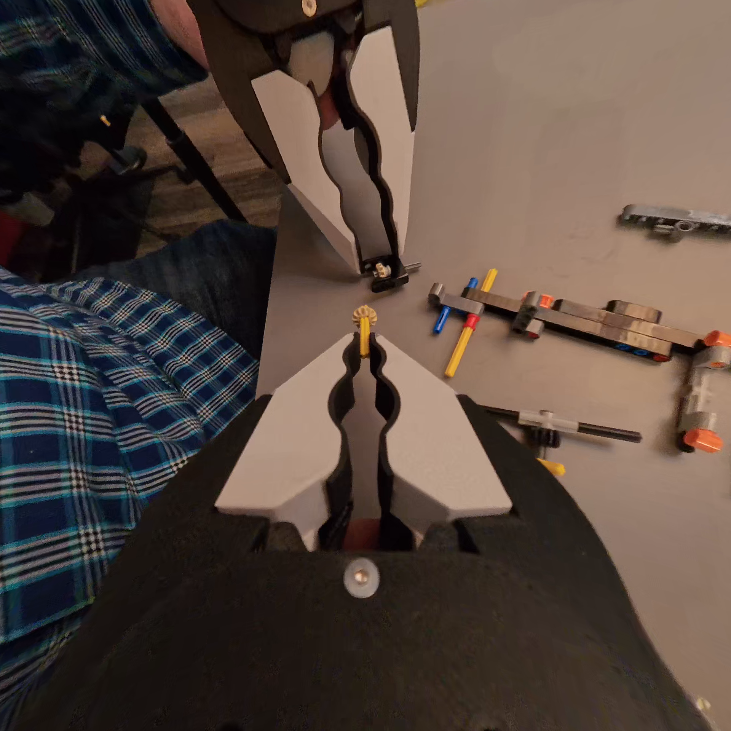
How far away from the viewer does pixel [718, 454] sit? Approximately 13.5 centimetres.
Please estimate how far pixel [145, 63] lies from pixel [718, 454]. Best guess: 36.3 centimetres.
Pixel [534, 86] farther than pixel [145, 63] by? That's about 5.1 centimetres.
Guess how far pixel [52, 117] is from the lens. About 20.2 centimetres.
